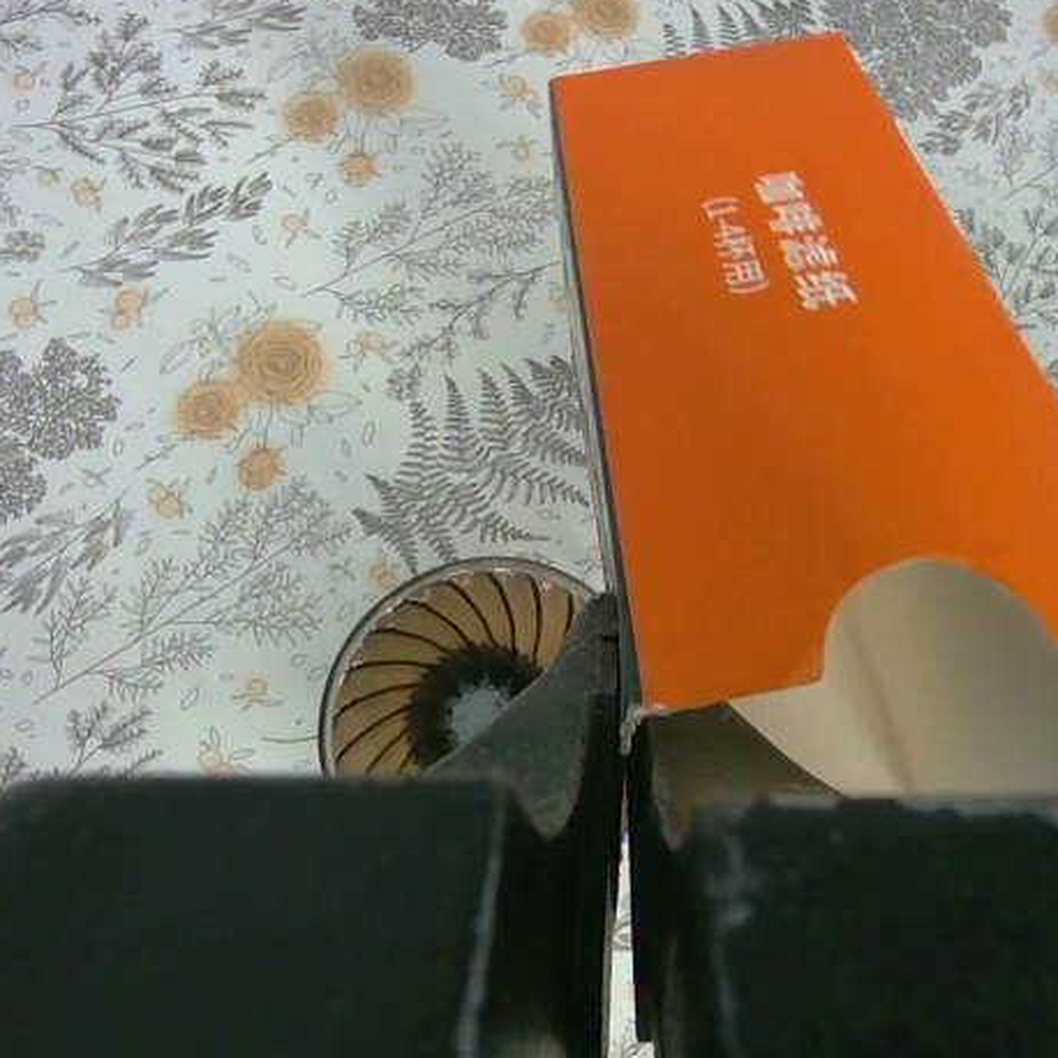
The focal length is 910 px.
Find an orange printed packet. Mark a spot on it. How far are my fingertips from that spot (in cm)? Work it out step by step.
Where the fingertips would meet: pixel (622, 626), depth ~ 14.9 cm
Orange printed packet: pixel (876, 548), depth ~ 9.8 cm
Ahead = object depth - fingertip depth = 9.8 - 14.9 = -5.1 cm
Right of the fingertips ~ 2.8 cm
Down from the fingertips ~ -1.5 cm
Distance = sqrt(ahead**2 + right**2 + down**2) = sqrt((-5.1)**2 + 2.8**2 + (-1.5)**2) = 6.0 cm
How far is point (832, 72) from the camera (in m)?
0.16
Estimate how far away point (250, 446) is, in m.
0.45
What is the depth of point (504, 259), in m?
0.50
